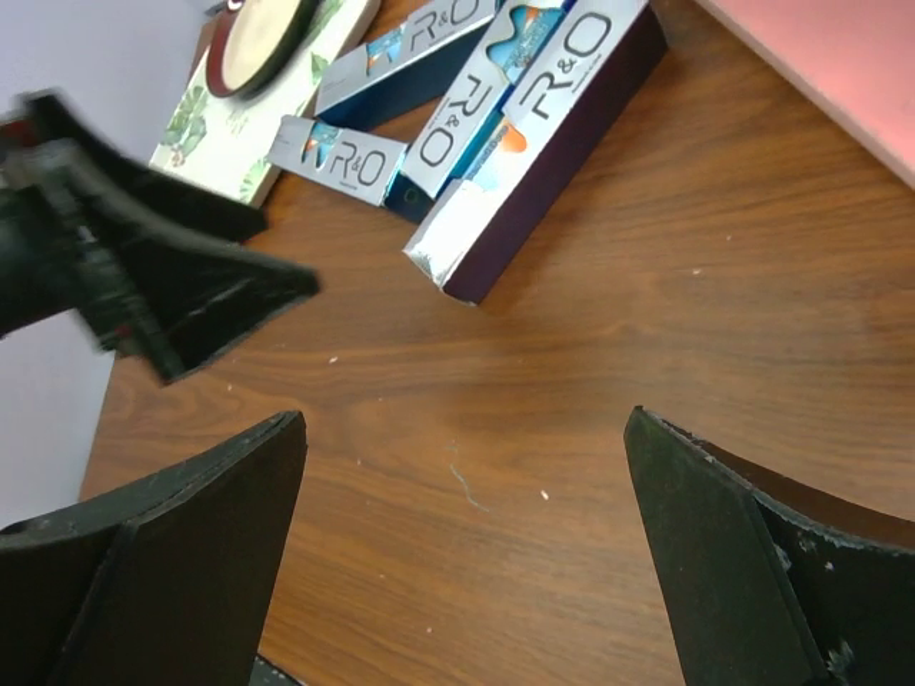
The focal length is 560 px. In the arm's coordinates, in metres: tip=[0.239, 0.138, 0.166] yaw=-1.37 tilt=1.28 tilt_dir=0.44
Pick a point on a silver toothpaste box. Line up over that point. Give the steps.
Silver toothpaste box: at (605, 49)
Going straight down, the gripper lands at: (672, 471)
Gap right in the picture ~ 0.007 m (measured parallel to the ground, though from here the point appears left of the landing spot)
Gap up in the picture ~ 0.213 m
Picture right, in the arm's axes = (cos(yaw), sin(yaw)) = (cos(-1.37), sin(-1.37)) = (0.199, -0.980)
Picture up, in the arm's axes = (-sin(yaw), cos(yaw)) = (0.980, 0.199)
Move = gap right * picture right + gap up * picture up = 0.007 * (0.199, -0.980) + 0.213 * (0.980, 0.199) = (0.210, 0.036) m
Goal = tip + move = (0.239, 0.138) + (0.210, 0.036) = (0.449, 0.174) m
Length of the move = sqrt(0.210**2 + 0.036**2) = 0.213 m
Already lined up (within 0.02 m)? 0.213 >= 0.02, so no
